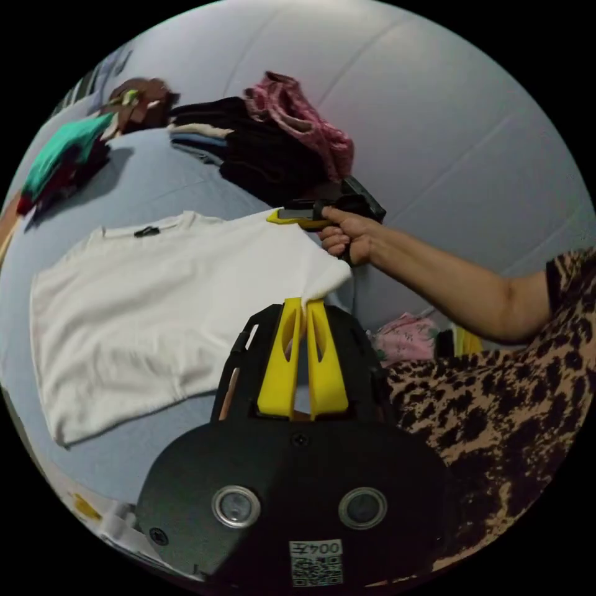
What's the range from the camera to the spot at pixel (193,240)? (Unit: millimeters) No need to be exact. Digits only.
=> 275
which one closer to camera, the spot at pixel (188,334) or the spot at pixel (215,227)?
=> spot at pixel (188,334)
distance from the spot at pixel (188,334) to the spot at pixel (168,325)? (Unit: millimeters) No need to be exact. Digits only.
=> 34
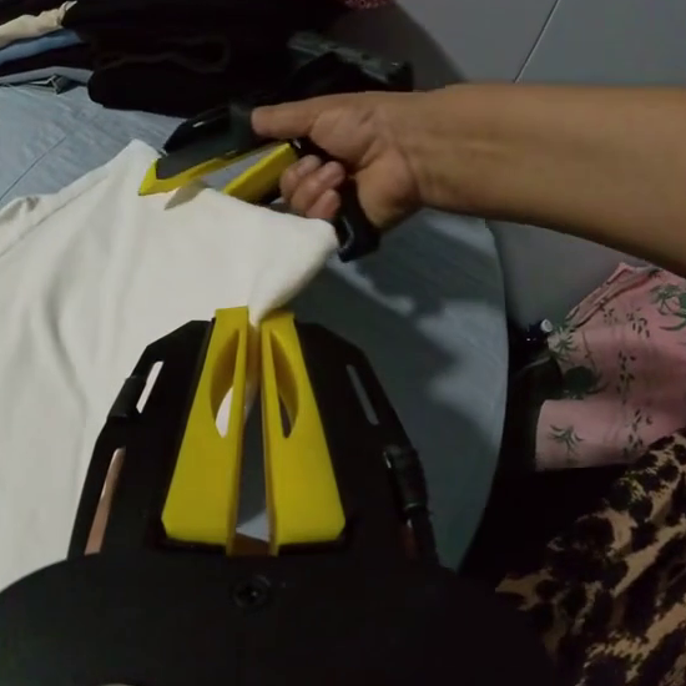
What's the range from the camera to the spot at pixel (50,439)? (Unit: millimeters) No need to be exact. Digits only.
=> 201
which one closer to camera, the spot at pixel (41,116) or the spot at pixel (45,429)?
=> spot at pixel (45,429)
distance from the spot at pixel (26,111) to the spot at pixel (5,278)? (Unit: millimeters) No need to be exact. Digits only.
=> 319
